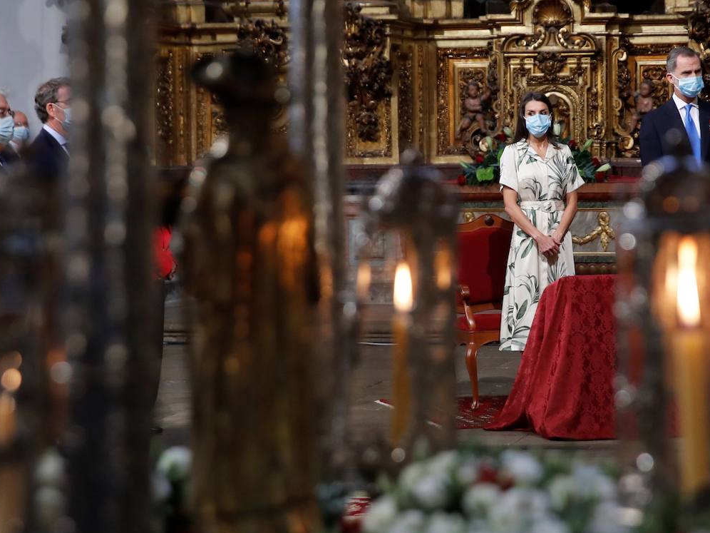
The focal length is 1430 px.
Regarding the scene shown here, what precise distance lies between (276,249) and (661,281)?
0.47m

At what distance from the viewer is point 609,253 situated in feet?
32.3

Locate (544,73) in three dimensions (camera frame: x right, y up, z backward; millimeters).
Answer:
(1425, 1454, -10775)

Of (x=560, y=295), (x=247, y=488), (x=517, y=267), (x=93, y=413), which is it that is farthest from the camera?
(x=517, y=267)

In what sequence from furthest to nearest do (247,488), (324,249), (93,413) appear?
(324,249)
(247,488)
(93,413)

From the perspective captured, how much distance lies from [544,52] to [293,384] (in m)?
9.28

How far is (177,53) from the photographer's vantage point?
11.2 m

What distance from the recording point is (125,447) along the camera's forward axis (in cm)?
137

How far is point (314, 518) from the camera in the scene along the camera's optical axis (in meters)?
1.78

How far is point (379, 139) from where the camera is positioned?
10905mm

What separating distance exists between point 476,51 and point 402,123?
0.80 meters

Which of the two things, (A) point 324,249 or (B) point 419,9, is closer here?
(A) point 324,249

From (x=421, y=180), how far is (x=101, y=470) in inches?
38.3

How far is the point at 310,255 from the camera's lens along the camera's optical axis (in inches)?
69.5

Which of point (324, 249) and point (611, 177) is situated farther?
point (611, 177)

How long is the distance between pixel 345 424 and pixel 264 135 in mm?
617

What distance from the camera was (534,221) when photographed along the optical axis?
23.1 ft

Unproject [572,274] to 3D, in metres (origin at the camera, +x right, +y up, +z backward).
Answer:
(1.08, -0.04, -7.13)

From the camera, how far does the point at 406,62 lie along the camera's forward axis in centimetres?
1099

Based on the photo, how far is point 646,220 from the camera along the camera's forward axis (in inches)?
68.1

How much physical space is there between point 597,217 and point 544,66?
133 centimetres

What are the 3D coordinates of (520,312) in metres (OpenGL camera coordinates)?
(0.78, -0.22, -6.80)

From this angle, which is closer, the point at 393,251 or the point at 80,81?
the point at 80,81
